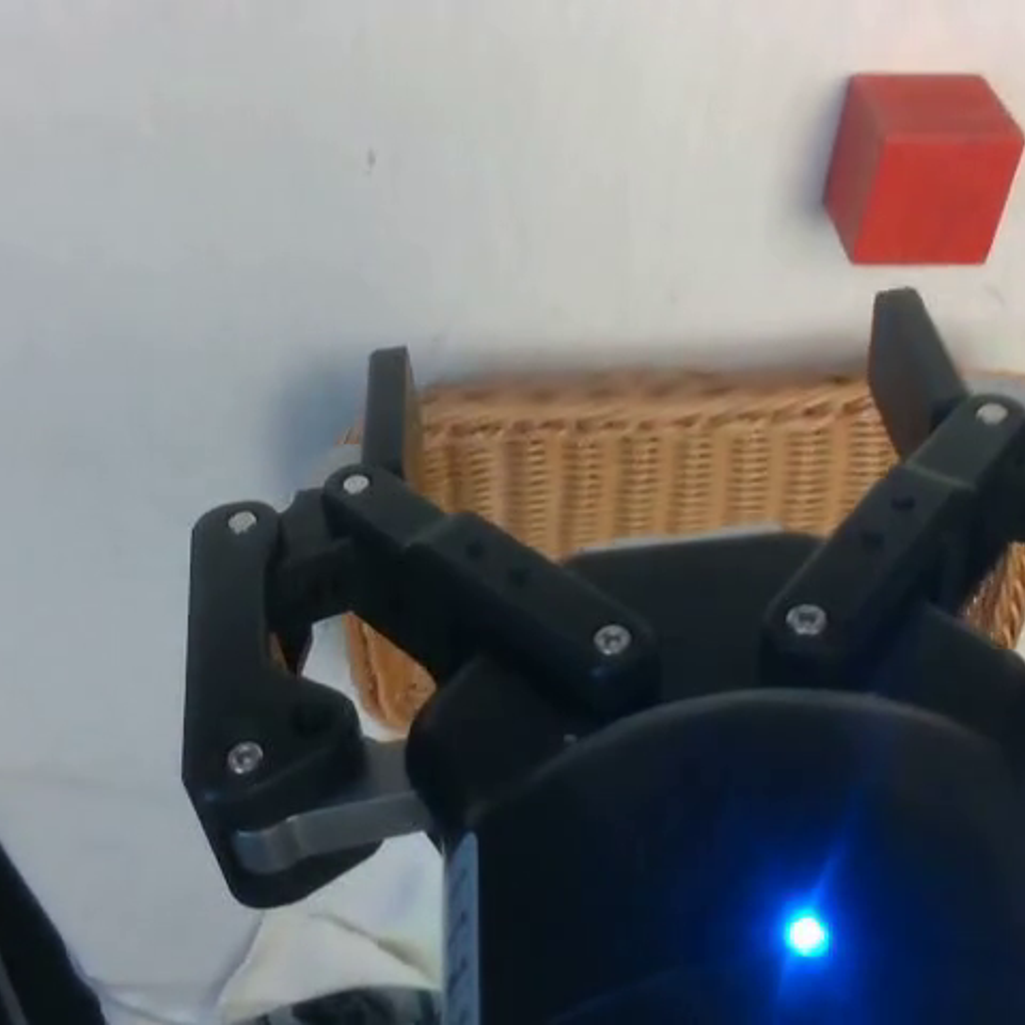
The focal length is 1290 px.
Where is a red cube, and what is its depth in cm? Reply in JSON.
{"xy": [932, 144], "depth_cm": 43.6}
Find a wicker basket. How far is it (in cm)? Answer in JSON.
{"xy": [579, 460], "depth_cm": 57.0}
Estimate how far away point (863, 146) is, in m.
0.455
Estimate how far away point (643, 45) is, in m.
0.459
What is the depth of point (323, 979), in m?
0.884
